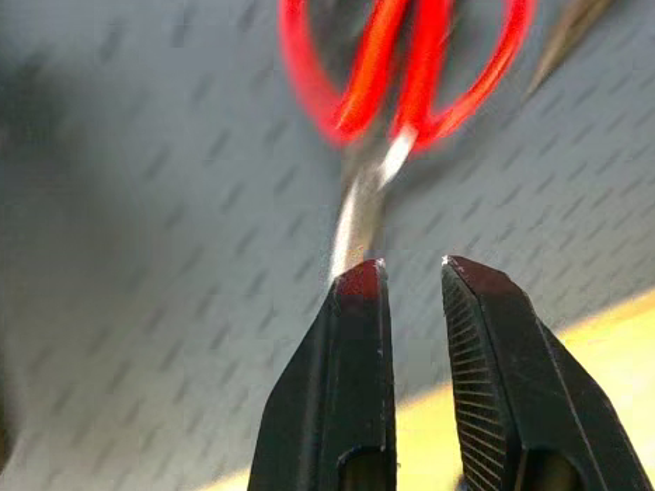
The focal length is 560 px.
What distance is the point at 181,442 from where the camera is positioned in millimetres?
330

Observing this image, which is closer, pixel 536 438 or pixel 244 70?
pixel 536 438

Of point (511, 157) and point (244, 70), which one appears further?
point (511, 157)

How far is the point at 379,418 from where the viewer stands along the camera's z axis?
0.203 feet

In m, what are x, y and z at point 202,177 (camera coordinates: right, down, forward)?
(-0.052, -0.028, 0.235)

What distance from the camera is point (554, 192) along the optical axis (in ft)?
1.037

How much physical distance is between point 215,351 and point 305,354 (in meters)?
0.233

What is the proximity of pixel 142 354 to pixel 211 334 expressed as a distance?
3.4 cm

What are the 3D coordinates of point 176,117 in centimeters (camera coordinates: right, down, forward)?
(-5.9, -5.0, 21.7)

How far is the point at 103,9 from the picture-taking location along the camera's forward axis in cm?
19.1

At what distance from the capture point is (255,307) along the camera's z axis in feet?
0.941

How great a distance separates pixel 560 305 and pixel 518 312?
1.117 ft

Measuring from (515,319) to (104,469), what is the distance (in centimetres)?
31.2

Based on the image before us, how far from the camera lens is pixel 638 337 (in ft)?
1.196

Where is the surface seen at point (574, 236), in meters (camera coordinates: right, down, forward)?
(0.159, -0.006, 0.348)

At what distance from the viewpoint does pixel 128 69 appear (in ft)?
0.667

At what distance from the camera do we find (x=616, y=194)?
0.339 metres

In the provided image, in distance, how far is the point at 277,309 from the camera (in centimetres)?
29.2

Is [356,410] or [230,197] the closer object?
[356,410]

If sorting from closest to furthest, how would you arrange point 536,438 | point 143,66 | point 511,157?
1. point 536,438
2. point 143,66
3. point 511,157

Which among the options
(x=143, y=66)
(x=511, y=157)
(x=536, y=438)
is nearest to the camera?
(x=536, y=438)

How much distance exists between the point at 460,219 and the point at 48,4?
0.211 metres
